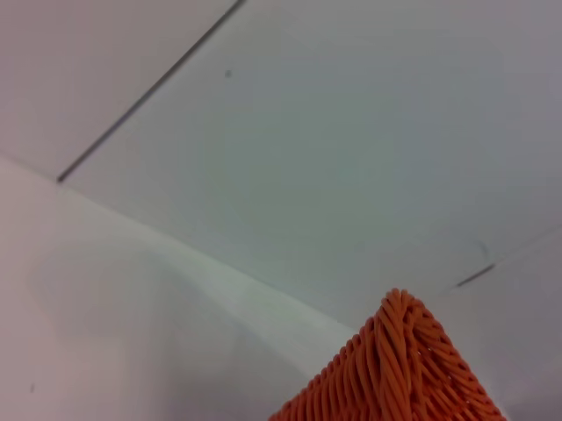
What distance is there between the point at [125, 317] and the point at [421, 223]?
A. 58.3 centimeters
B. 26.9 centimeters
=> B
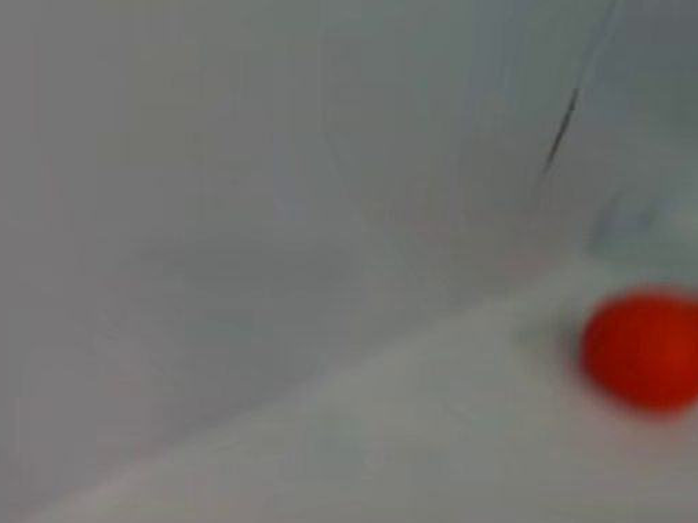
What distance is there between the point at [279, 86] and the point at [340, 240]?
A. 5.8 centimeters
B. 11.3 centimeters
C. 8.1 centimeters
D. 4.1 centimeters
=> B
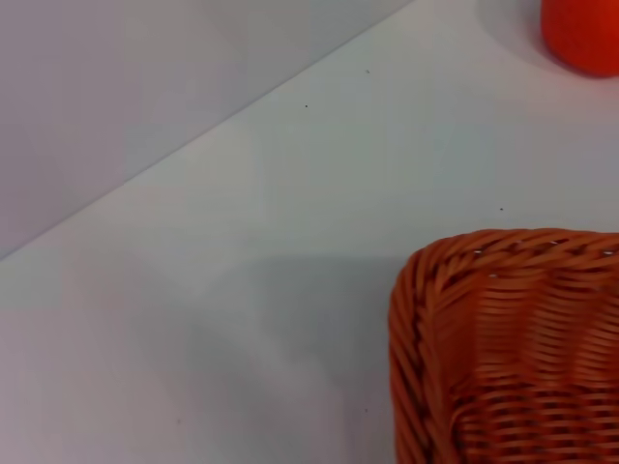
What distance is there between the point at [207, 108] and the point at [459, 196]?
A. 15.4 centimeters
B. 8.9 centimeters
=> A
